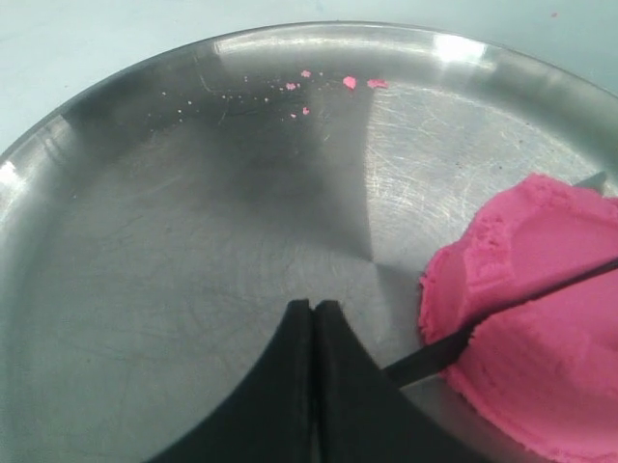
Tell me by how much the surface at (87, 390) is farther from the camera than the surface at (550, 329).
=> roughly 2.2 centimetres
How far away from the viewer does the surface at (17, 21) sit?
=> roughly 25.6 centimetres
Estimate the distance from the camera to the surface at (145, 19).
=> roughly 26.4 centimetres
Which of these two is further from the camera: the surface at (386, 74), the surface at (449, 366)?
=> the surface at (386, 74)
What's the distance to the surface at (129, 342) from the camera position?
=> roughly 13.5 centimetres
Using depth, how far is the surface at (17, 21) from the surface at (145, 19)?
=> roughly 6.6 centimetres
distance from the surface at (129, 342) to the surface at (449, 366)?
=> roughly 8.8 centimetres
